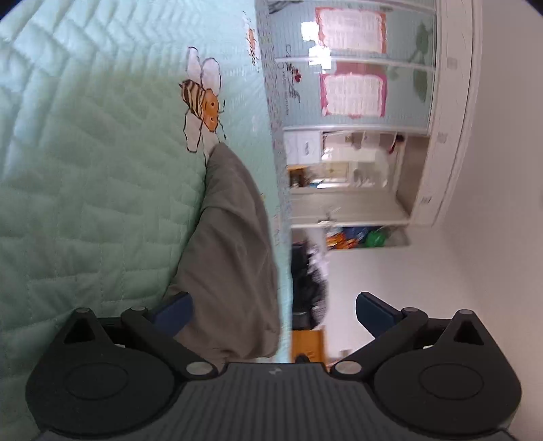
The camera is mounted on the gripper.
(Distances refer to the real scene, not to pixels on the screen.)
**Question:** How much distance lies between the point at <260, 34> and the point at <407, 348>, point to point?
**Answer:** 95.2 cm

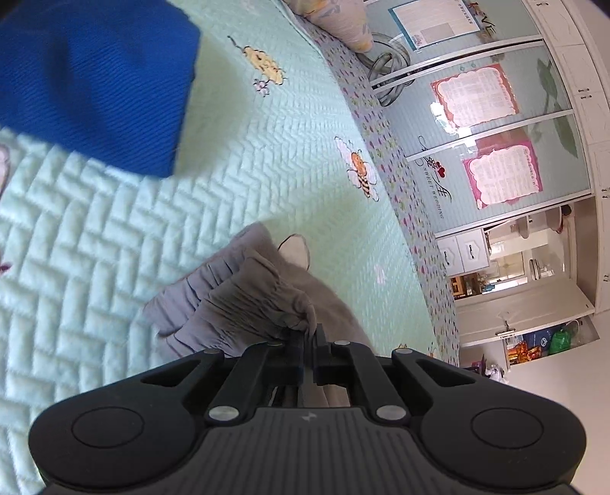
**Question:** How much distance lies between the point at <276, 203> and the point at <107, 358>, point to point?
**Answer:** 22.5 cm

